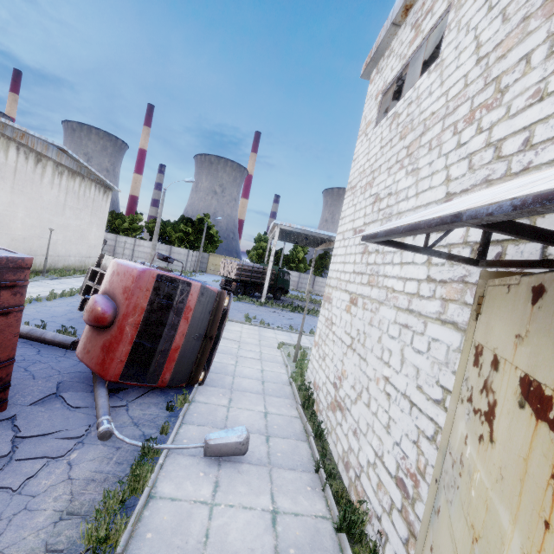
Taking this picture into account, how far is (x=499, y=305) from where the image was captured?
2562mm

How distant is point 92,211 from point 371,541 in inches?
1123

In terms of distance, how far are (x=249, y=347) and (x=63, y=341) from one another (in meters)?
6.98

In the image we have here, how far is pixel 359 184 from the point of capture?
830 cm

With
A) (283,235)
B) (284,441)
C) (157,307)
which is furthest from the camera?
(283,235)

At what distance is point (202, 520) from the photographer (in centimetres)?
413

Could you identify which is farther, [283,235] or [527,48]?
[283,235]

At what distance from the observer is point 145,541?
12.1 ft

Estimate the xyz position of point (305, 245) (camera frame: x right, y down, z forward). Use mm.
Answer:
(4135, -4644, 40719)

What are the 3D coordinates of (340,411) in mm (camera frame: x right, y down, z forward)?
(1462, 3092, 6363)

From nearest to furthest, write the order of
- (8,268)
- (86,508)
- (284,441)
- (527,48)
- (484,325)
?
(484,325), (527,48), (86,508), (8,268), (284,441)

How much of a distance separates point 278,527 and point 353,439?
204cm

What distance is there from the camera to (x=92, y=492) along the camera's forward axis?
414cm

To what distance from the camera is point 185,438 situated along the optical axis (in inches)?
230

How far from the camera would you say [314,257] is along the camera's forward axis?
40.9 meters

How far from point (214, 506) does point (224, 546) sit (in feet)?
2.09

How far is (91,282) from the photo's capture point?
477 inches

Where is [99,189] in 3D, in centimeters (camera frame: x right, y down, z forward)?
(-1584, -783, 2467)

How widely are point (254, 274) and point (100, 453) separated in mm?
25143

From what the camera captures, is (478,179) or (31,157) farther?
(31,157)

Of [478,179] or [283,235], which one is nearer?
[478,179]

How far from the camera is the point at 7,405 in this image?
5.48 meters

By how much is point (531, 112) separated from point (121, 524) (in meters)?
6.98
